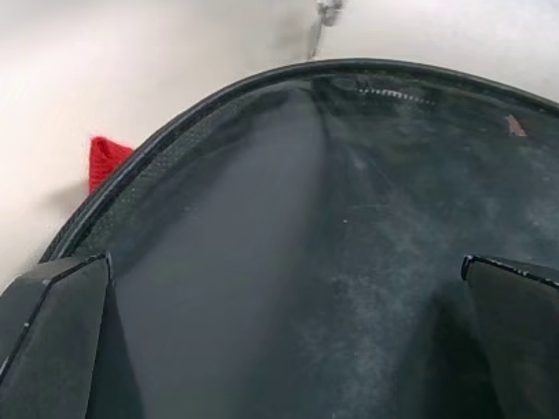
From the viewpoint of this photo, point (319, 386) is 10 centimeters away.
Checking point (284, 377) against point (242, 47), the farther from the camera turns out to be point (242, 47).
The actual distance between point (319, 386) and point (54, 386) is close to 5 centimeters.
Measured from the camera, point (176, 252) is 11 centimeters away.
Of point (54, 386) and point (433, 180), the one sitting further away is point (433, 180).
The z-distance from the camera to point (220, 220) is 12 centimeters.
Straight-line distance, point (176, 252) to point (242, 47): 11 centimeters.
